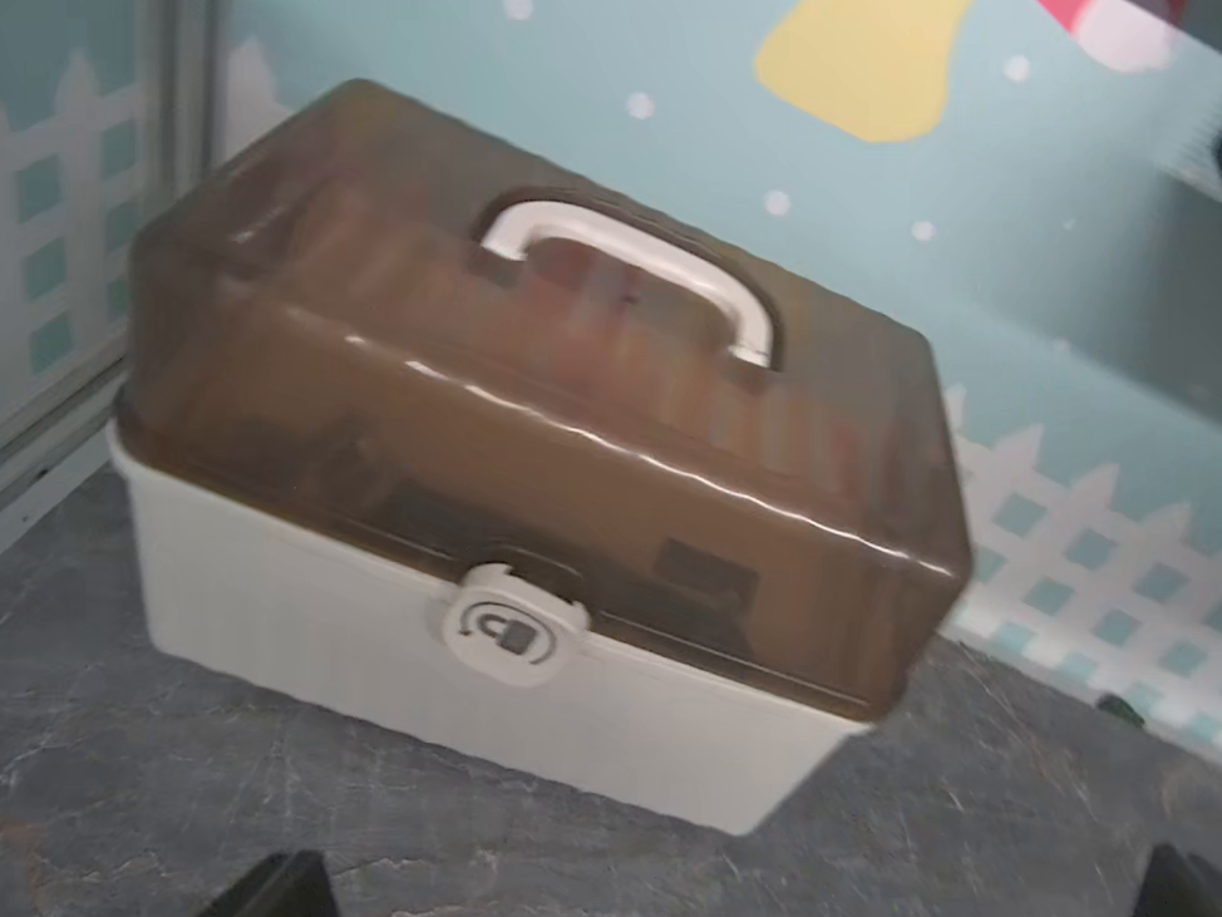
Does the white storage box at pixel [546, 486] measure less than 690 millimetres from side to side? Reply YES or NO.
YES.
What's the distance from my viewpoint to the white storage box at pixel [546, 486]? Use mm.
Depth: 289 millimetres.
